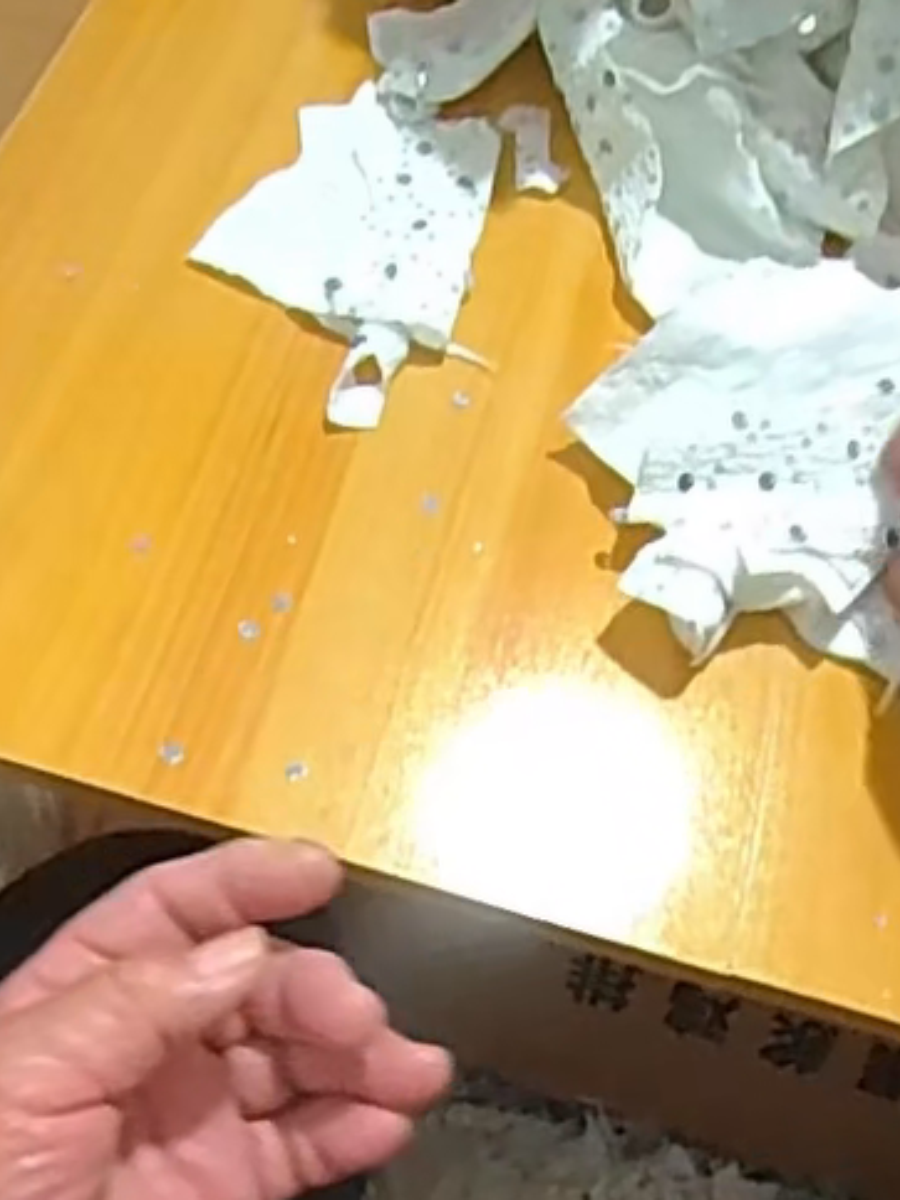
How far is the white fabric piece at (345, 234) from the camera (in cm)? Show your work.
Opposite edges: (371, 82), (349, 429)
Physical span ≈ 11.7 cm
Span in pixels = √((371 − 349)² + (429 − 82)²) = 348 px
Focal length ≈ 1420 px
Depth = focal length × physical span ÷ span in pixels = 1420 × 11.7 ÷ 348 = 47.7 cm
